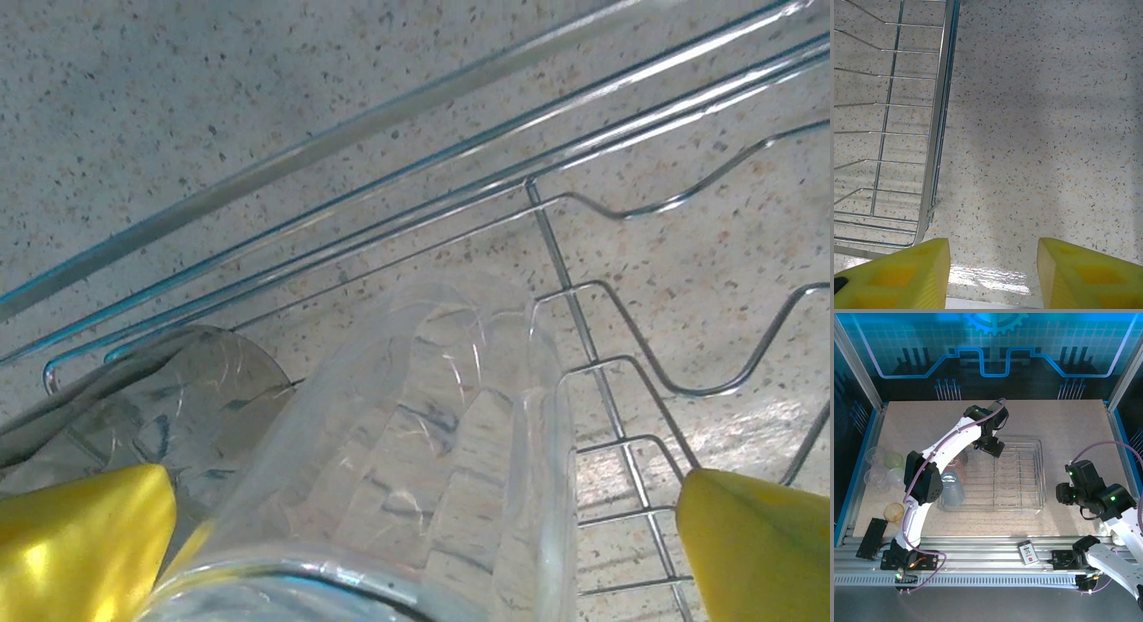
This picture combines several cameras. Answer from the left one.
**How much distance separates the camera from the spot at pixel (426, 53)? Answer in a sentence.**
The estimated depth of the spot at pixel (426, 53) from the camera is 19.4 centimetres.

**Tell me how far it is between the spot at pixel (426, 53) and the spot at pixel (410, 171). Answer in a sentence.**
A string stretched from the spot at pixel (426, 53) to the spot at pixel (410, 171) would measure 4.5 centimetres.

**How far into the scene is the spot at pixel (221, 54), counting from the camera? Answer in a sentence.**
Along the camera's viewing axis, the spot at pixel (221, 54) is 20.7 centimetres out.

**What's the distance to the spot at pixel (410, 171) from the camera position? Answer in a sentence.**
The camera's distance to the spot at pixel (410, 171) comes out to 20.4 centimetres.

